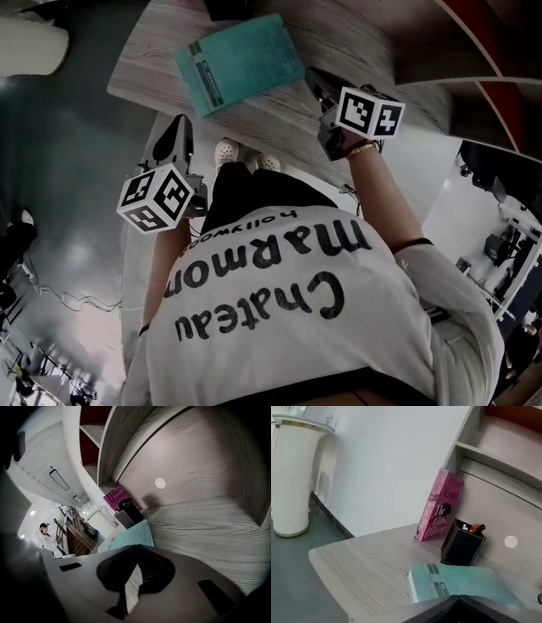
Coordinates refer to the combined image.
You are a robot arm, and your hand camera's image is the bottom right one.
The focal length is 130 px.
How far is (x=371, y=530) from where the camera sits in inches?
34.42

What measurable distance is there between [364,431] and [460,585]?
1043mm

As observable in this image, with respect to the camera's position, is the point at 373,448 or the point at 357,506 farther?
the point at 357,506

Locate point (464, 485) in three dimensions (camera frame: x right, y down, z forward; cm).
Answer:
(21.5, -12.1, 47.2)

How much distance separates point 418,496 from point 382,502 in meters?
0.248

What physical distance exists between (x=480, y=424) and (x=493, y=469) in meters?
0.198

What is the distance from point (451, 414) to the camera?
1.654ft

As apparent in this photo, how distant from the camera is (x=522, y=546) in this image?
338mm

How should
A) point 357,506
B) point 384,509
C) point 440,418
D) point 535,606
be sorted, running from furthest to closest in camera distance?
point 357,506 > point 384,509 > point 440,418 > point 535,606

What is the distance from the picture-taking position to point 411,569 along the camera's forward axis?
26.5 cm

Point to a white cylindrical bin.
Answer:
(294, 474)

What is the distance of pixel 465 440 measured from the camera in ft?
1.283

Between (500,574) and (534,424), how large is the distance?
0.557m

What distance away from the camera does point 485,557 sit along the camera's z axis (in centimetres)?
43.0

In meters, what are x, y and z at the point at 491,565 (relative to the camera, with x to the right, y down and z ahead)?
(0.298, 0.187, 0.382)

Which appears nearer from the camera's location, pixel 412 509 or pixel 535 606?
pixel 535 606

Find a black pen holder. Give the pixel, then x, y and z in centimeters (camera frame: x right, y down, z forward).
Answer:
(461, 543), at (14.1, 7.7, 31.6)

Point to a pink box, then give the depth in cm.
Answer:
(438,505), 41.1 cm

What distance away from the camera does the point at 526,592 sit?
0.835 ft

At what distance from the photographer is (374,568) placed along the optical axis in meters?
0.288
